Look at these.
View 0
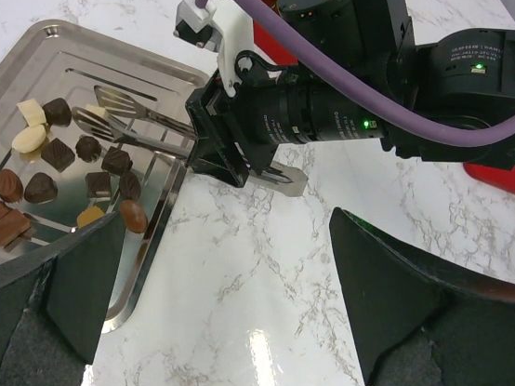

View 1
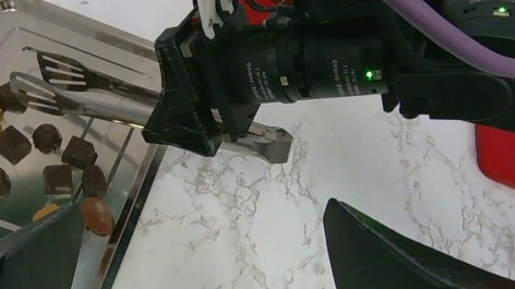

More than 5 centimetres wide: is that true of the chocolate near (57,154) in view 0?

nope

